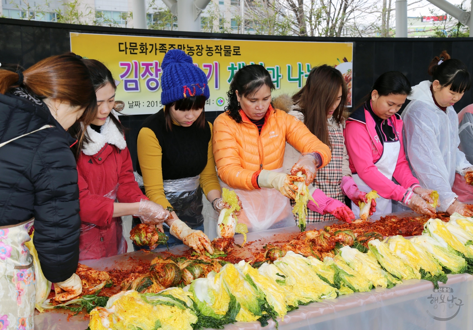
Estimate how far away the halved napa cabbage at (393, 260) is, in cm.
196.6
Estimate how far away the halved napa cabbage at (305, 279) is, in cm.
178.2
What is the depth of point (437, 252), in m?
2.08
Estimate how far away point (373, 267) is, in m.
1.91
